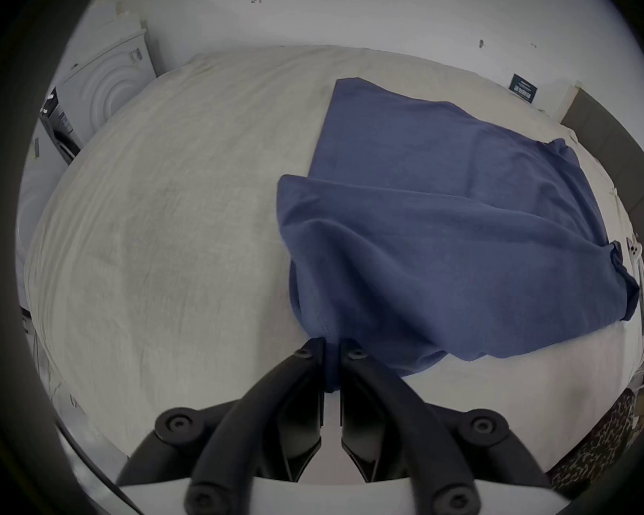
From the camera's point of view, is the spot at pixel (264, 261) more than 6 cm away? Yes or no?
Yes.
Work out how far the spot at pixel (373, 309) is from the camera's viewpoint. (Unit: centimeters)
About 12.0 cm.
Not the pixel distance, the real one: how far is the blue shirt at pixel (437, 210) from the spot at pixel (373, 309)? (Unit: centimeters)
I'd say 9.1 cm.
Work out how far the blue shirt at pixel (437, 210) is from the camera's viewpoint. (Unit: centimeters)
Roughly 14.1 cm.
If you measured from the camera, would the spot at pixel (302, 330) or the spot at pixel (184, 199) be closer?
Closer: the spot at pixel (302, 330)
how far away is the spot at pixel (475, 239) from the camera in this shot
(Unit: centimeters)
About 13.5 cm.
